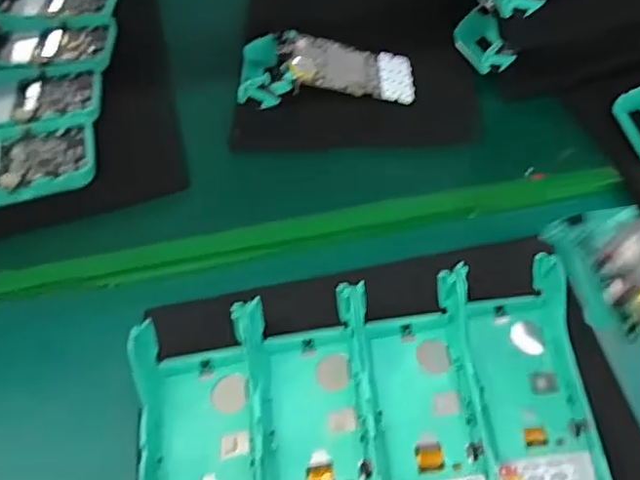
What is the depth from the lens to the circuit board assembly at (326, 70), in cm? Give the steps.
Edge pixels: (240, 72), (412, 68)
Actual span across the line of sight ~ 18.2 cm
Span in pixels = sqrt((412 - 240)**2 + (72 - 68)**2) = 172 px
Focal length ~ 540 px
Distance = focal length * actual span / span in pixels = 540 * 18.2 / 172 = 57.1 cm
